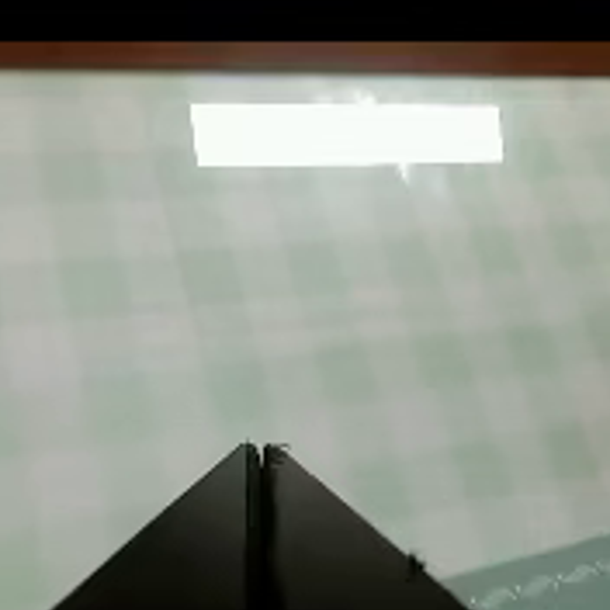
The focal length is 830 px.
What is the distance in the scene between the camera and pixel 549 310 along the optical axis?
0.636 metres

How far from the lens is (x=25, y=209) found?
1.695ft

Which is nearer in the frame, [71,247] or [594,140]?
[71,247]

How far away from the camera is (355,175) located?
62.1 cm

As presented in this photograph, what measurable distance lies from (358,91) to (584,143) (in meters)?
0.209

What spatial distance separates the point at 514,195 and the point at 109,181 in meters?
0.320

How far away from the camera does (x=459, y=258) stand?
62.6cm

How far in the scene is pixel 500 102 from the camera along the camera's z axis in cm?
70.6

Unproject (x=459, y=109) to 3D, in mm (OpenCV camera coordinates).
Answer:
(125, -159, 690)

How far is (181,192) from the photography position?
56.2 cm

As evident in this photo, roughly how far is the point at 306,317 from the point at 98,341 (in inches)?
5.49

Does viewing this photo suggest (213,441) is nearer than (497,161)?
Yes

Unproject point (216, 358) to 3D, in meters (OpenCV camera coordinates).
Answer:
(-0.056, 0.034, 0.522)

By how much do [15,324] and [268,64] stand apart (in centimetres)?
28.1

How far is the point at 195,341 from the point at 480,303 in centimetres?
21.9

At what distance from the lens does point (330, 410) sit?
1.759 feet

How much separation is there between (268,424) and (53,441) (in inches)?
5.14

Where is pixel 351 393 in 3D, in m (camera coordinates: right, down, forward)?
(0.031, 0.058, 0.547)

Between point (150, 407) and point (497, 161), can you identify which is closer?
point (150, 407)

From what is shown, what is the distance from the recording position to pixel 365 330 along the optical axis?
57.0cm

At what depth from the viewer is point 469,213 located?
0.648 metres
